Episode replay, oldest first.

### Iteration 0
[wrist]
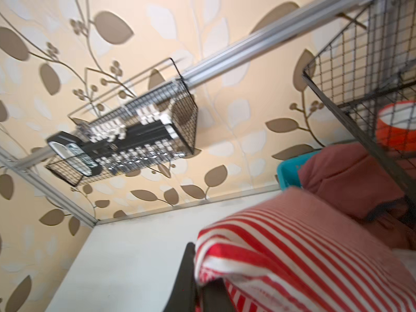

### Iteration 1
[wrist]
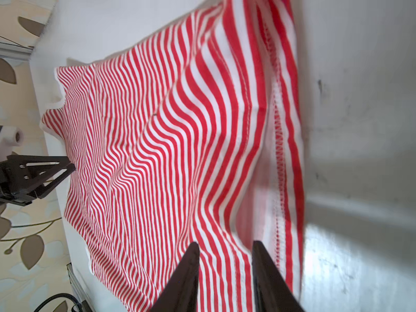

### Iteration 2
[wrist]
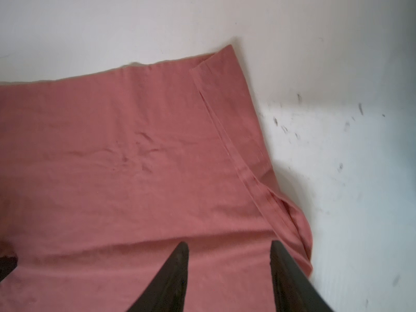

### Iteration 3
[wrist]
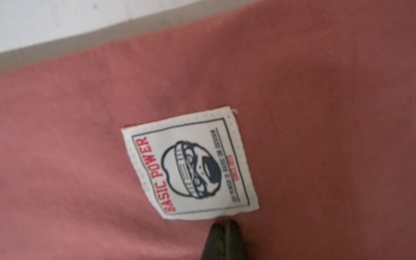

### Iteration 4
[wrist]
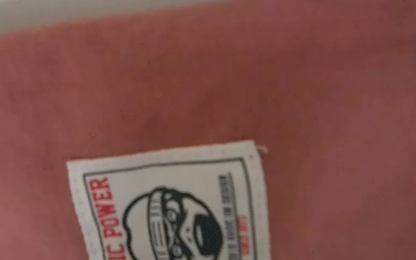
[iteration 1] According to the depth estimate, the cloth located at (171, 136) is 160 mm from the camera.
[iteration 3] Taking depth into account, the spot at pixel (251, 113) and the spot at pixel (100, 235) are 77 mm apart.
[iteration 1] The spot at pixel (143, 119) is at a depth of 189 mm.
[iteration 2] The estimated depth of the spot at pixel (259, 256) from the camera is 215 mm.
